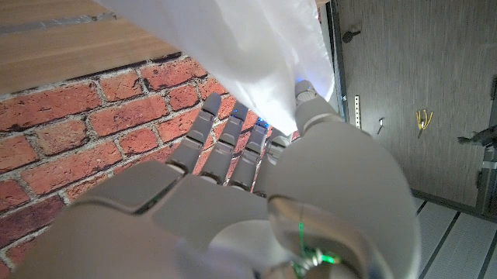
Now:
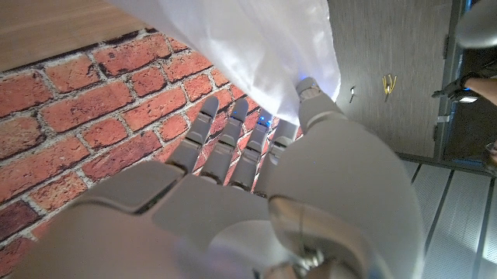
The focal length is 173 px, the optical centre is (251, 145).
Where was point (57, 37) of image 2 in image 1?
[116, 55]
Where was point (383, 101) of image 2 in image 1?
[415, 136]
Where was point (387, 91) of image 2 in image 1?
[421, 126]
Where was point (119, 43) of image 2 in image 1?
[164, 61]
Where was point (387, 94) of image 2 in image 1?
[421, 129]
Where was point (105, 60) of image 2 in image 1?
[149, 76]
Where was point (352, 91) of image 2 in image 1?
[380, 122]
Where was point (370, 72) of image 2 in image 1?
[402, 105]
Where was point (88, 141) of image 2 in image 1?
[123, 147]
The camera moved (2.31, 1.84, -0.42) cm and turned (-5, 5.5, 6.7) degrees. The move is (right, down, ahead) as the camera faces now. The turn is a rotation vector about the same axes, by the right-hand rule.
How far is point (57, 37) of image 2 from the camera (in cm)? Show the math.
In image 1: (116, 55)
Lens distortion: small, but non-square pixels can throw off triangulation
Estimated depth ≈ 32.0 cm
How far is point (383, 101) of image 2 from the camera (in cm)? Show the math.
In image 1: (415, 136)
Lens distortion: small
Corrected for the turn = (415, 136) rotated by (5, -5.5, -6.7) degrees = (385, 105)
Parallax in y = 105 − 101 = 4 px, too small to triangulate
Estimated depth ≈ 161.4 cm
